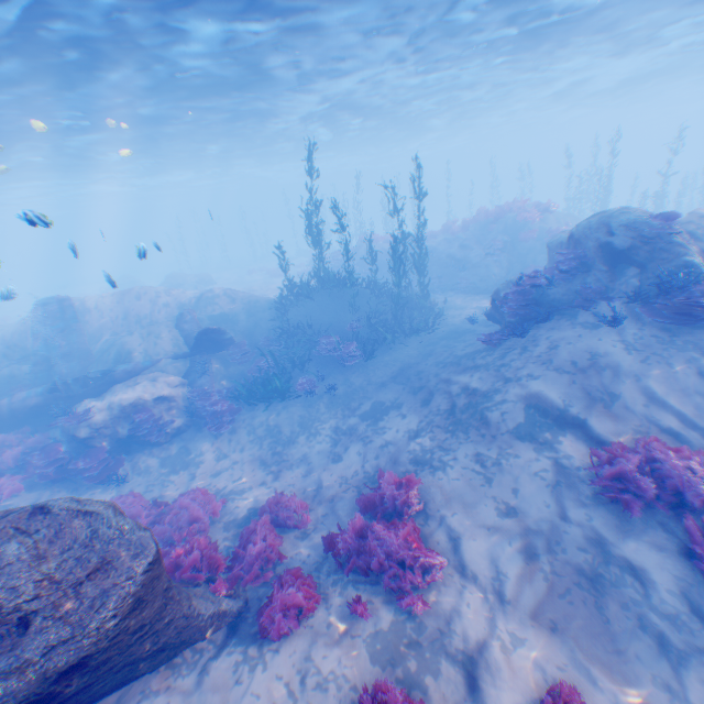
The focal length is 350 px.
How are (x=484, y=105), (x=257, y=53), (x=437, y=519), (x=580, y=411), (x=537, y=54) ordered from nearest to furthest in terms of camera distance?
(x=437, y=519) → (x=580, y=411) → (x=257, y=53) → (x=537, y=54) → (x=484, y=105)

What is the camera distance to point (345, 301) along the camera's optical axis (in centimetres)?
1750

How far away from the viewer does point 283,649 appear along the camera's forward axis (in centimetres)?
534

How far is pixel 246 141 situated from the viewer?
109 feet

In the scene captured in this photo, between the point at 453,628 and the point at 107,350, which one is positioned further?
the point at 107,350

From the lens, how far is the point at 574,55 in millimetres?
22984

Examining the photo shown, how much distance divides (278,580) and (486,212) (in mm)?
24242

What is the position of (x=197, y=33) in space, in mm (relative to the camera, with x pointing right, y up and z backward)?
(-5780, 11909, -13164)

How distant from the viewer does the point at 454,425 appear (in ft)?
31.7

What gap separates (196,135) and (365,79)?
49.4 ft

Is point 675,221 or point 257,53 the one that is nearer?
point 675,221

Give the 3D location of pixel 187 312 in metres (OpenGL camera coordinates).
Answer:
(-8.18, 1.94, -17.50)

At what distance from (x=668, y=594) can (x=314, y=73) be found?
2406cm

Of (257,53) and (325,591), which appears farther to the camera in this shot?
(257,53)

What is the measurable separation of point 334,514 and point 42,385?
51.3 feet

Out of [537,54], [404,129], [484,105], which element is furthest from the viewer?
[404,129]

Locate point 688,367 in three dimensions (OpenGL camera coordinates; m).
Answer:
(7.53, -0.36, -7.89)

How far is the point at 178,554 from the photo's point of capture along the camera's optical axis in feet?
23.0

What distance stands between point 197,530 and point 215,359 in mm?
9175

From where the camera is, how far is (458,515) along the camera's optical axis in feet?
24.4

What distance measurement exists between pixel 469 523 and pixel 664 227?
937cm

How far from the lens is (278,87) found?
66.3ft

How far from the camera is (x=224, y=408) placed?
44.5ft
